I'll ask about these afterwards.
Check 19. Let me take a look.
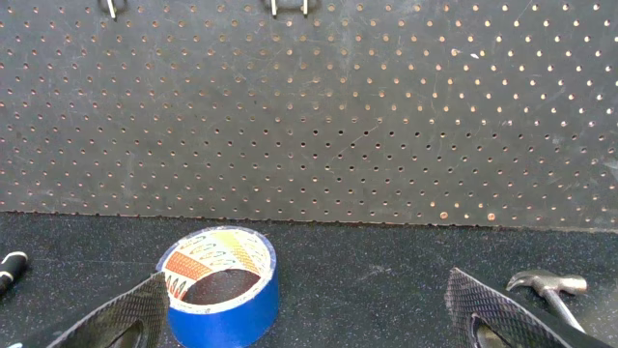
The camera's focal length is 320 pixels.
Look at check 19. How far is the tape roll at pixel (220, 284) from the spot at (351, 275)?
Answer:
Around 0.119 meters, point to point.
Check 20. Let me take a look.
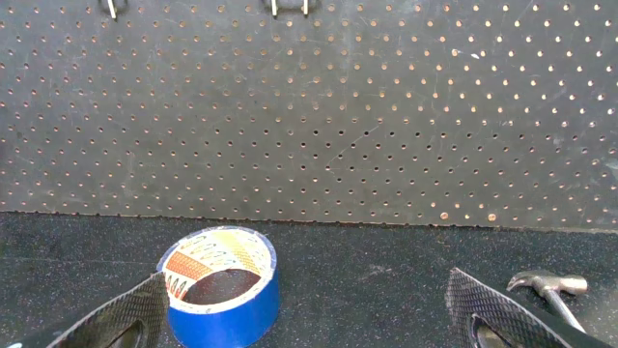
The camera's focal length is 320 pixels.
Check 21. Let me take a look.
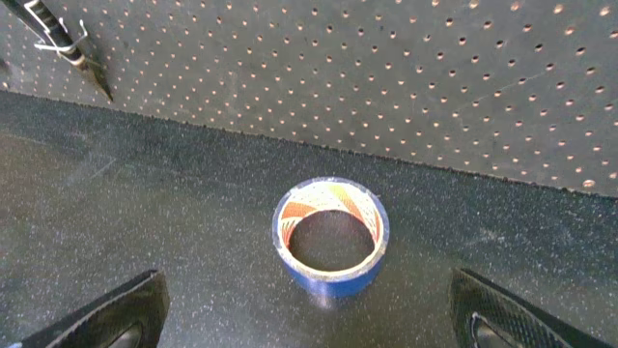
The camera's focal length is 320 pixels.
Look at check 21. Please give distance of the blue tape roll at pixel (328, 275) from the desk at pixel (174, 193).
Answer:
0.201 meters
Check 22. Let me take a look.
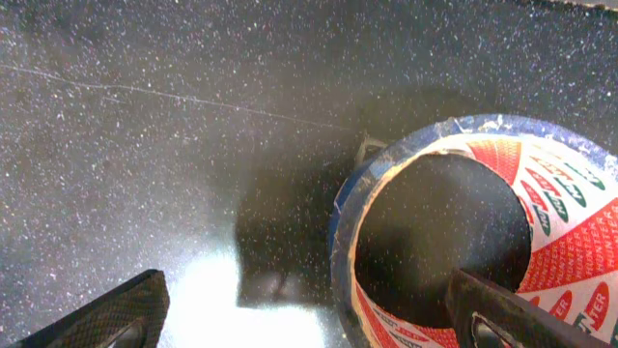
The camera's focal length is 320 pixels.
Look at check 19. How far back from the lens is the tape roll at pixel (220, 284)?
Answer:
Depth: 0.285 meters.
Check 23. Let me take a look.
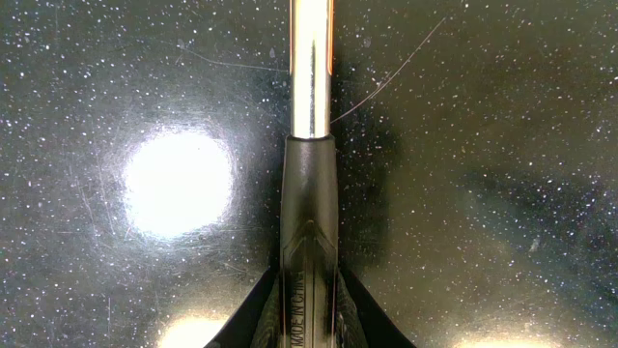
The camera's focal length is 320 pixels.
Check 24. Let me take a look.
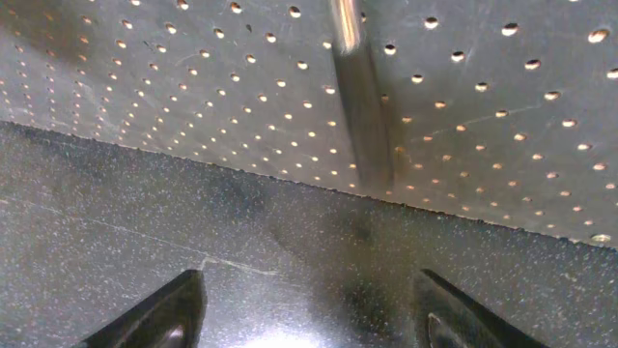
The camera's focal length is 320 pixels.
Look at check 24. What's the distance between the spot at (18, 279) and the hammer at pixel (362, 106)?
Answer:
Best guess: 0.309 meters.
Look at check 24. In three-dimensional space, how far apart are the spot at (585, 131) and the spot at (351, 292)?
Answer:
My estimate is 0.155 meters.
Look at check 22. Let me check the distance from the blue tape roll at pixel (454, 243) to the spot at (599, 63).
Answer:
It comes to 0.096 meters.
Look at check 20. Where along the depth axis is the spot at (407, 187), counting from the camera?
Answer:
It's about 0.331 meters away.
